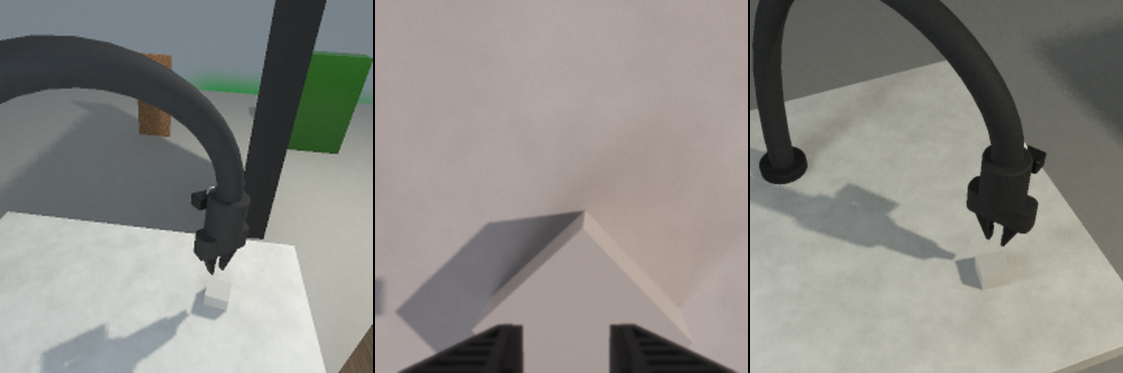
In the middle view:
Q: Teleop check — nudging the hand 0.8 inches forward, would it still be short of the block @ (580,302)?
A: yes
